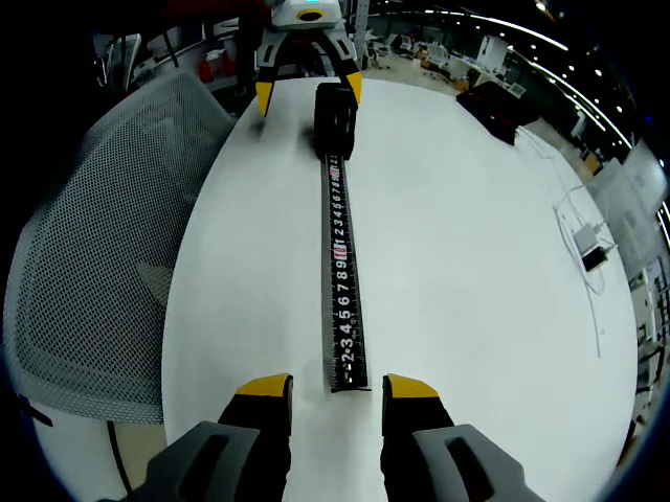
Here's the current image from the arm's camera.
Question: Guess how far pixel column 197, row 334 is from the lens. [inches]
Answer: 5.8 in

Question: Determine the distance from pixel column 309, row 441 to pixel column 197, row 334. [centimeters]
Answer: 11.9 cm

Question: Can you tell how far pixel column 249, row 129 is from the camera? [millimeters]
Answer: 267 mm

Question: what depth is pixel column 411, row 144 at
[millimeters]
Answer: 257 mm

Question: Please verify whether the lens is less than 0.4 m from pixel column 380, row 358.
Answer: yep

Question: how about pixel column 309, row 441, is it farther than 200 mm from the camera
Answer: nope

